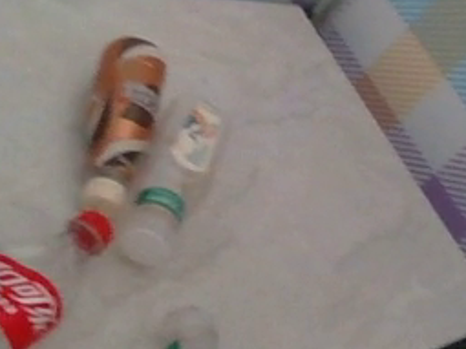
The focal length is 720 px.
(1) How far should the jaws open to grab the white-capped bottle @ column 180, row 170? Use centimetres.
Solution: about 4.9 centimeters
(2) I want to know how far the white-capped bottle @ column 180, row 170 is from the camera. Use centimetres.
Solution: about 56.7 centimeters
